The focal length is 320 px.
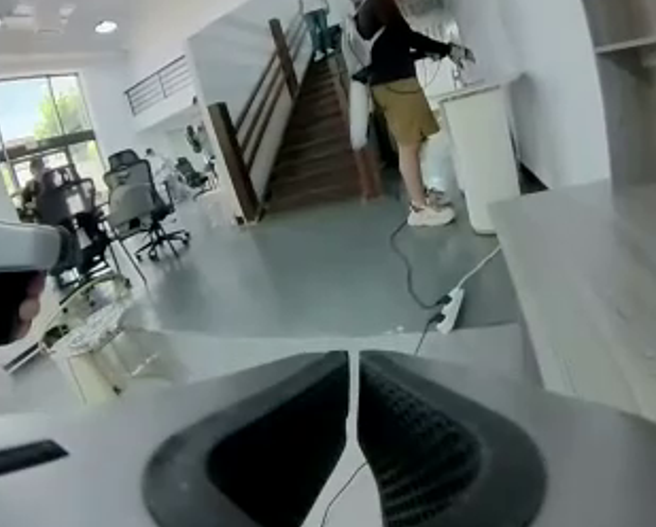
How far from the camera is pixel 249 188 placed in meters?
3.650

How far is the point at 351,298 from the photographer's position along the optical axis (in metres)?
1.503

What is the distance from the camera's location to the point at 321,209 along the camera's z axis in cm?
317.6

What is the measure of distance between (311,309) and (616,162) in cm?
130.6

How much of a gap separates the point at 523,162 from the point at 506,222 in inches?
75.95

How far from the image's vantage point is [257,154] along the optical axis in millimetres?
3916

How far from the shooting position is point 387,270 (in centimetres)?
162.3

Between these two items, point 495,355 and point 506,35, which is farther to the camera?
point 506,35

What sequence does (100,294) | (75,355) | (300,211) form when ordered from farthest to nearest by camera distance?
(300,211) → (100,294) → (75,355)

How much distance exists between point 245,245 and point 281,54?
3.493 meters

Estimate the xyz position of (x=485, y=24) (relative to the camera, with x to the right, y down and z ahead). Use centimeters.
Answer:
(127.6, -188.6, 194.1)

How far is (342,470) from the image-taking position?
3.489ft

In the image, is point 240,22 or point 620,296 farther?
point 240,22

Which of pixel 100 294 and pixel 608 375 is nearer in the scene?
pixel 608 375

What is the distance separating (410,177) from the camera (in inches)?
75.91

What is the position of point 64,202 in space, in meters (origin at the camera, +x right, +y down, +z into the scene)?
(-2.234, -0.411, 2.272)

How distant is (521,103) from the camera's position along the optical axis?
1702 mm

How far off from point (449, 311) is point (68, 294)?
3117mm

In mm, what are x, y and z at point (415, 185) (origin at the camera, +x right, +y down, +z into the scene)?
(558, -486, 1949)

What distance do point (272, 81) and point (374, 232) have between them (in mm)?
3553

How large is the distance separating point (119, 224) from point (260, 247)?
135.1 centimetres

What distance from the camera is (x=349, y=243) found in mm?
2143

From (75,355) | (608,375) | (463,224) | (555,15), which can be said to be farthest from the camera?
(463,224)
